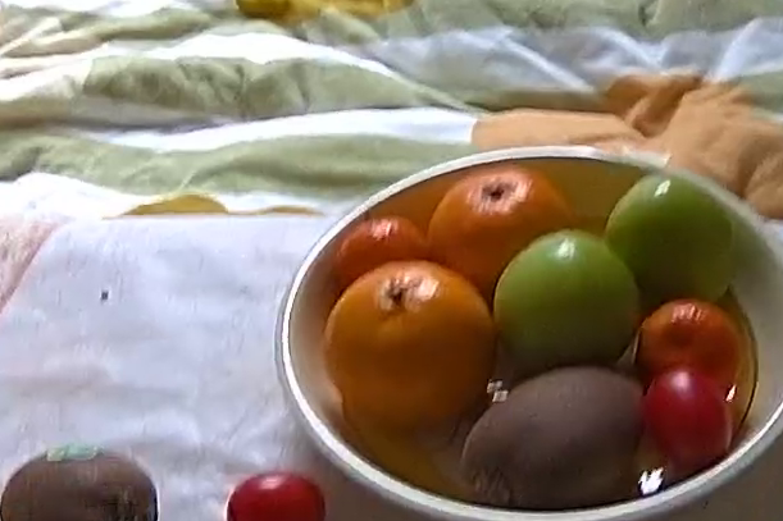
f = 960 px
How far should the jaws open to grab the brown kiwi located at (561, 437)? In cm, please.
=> 5.5 centimetres
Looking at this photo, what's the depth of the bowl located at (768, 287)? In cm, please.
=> 36.2 centimetres
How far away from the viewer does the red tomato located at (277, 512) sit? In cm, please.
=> 31.2 centimetres
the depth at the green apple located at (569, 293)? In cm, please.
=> 33.2 centimetres
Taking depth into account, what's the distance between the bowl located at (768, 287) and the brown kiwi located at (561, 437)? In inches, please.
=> 4.8 inches
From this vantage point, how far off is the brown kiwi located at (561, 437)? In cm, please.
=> 29.9 centimetres
